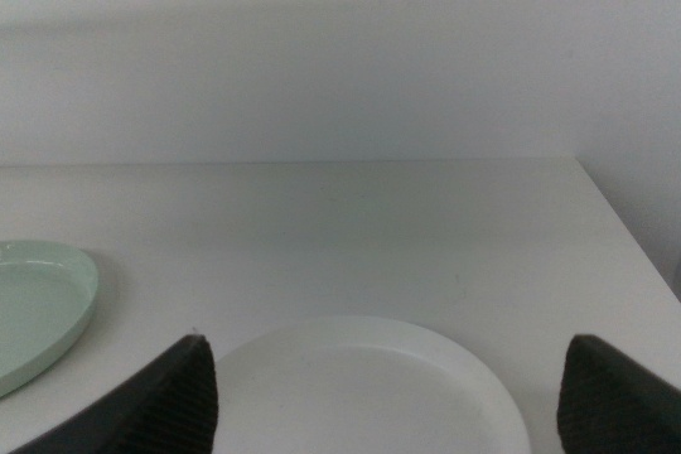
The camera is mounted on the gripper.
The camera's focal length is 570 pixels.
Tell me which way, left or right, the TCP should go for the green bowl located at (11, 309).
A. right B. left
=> B. left
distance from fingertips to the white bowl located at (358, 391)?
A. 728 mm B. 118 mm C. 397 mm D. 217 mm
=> D. 217 mm
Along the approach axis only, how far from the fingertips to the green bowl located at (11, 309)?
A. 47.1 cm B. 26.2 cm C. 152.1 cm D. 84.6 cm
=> B. 26.2 cm
